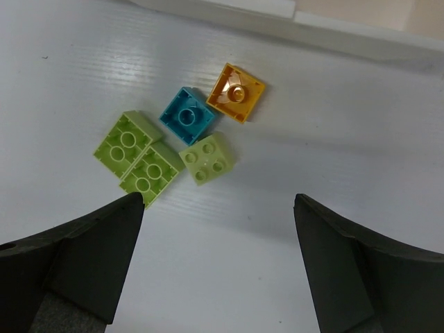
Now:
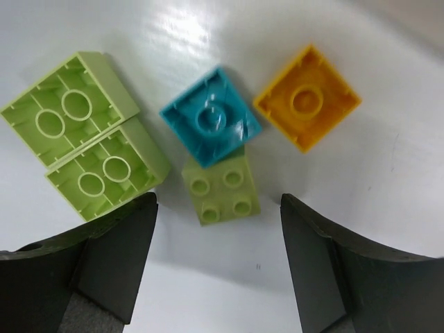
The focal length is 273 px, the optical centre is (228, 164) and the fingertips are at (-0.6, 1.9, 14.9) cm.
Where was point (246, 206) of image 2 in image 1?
[219, 165]
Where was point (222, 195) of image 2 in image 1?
[203, 161]
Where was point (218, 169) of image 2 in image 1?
[197, 145]
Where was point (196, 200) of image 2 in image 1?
[190, 168]
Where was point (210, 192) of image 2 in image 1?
[196, 160]
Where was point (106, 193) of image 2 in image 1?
[151, 188]
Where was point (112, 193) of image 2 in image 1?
[155, 187]
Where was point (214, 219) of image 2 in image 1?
[203, 179]
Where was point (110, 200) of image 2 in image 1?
[154, 192]
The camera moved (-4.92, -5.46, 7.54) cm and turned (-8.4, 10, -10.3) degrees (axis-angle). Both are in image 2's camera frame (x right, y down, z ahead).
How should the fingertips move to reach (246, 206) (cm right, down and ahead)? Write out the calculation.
Same point in image 1: (219, 165)
Lens distortion: small
Without the rotation = (219, 165) rotated by (8.4, -10, 10.3) degrees = (174, 118)
Parallax in y = 118 - 206 = -88 px
Pixels from centre = 118 - 164 = -46 px
Depth = (focal length * move down - pixels from centre * move ahead) / parallax = (273 * (-5.46) - (-46) * 7.54) / (-88) = (-1490.58 - (-346.84)) / (-88) = -1143.74 / (-88) = 13.0 cm
Right of the camera = (x - centre x) * depth / focal length = (246 - 228) * 13.0 / 273 = 0.9 cm
Down from the camera = (y - centre y) * depth / focal length = (206 - 164) * 13.0 / 273 = 2.0 cm
From the fingertips = (right, down, depth) - fingertips = (0.9, 2.0, 13.0) - (-0.6, 1.9, 14.9) = (1.5, 0.1, -1.9) cm
Would closing now pinch that exact spot? maybe
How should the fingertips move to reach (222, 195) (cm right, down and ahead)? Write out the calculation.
Same point in image 1: (203, 161)
Lens distortion: small
Without the rotation = (203, 161) rotated by (8.4, -10, 10.3) degrees = (158, 111)
Parallax in y = 111 - 195 = -84 px
Pixels from centre = 111 - 164 = -53 px
Depth = (focal length * move down - pixels from centre * move ahead) / parallax = (273 * (-5.46) - (-53) * 7.54) / (-84) = (-1490.58 - (-399.62)) / (-84) = -1090.96 / (-84) = 13.0 cm
Right of the camera = (x - centre x) * depth / focal length = (222 - 228) * 13.0 / 273 = -0.3 cm
Down from the camera = (y - centre y) * depth / focal length = (195 - 164) * 13.0 / 273 = 1.5 cm
From the fingertips = (right, down, depth) - fingertips = (-0.3, 1.5, 13.0) - (-0.6, 1.9, 14.9) = (0.3, -0.4, -1.9) cm
Would closing now pinch that exact spot? maybe
